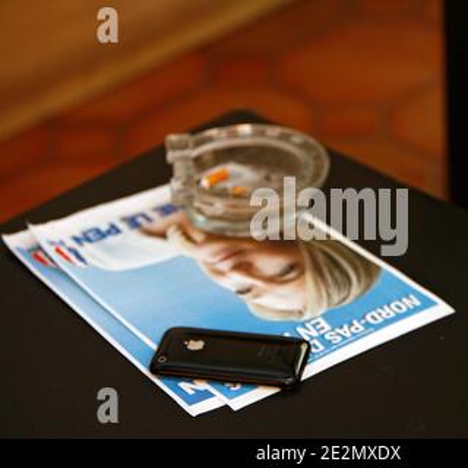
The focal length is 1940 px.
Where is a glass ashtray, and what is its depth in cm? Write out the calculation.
Location: (242, 173)
Opposite edges: (171, 183), (328, 161)
Size in the image = sqrt((328 - 171)^2 + (183 - 161)^2) = 159 px
Physical size ≈ 13.8 cm
Depth = focal length * physical size / size in the image = 1940 * 13.8 / 159 = 168.4 cm
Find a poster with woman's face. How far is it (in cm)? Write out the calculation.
Location: (234, 281)
Opposite edges: (32, 231), (451, 310)
Size in the image = sqrt((451 - 32)^2 + (310 - 231)^2) = 426 px
Physical size ≈ 34.2 cm
Depth = focal length * physical size / size in the image = 1940 * 34.2 / 426 = 155.7 cm
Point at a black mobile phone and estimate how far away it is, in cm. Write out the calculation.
Location: (231, 357)
Opposite edges: (155, 351), (306, 360)
Size in the image = sqrt((306 - 155)^2 + (360 - 351)^2) = 151 px
Physical size ≈ 11.3 cm
Depth = focal length * physical size / size in the image = 1940 * 11.3 / 151 = 145.2 cm
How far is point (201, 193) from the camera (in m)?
1.625
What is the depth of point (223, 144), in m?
1.727
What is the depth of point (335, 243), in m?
1.599
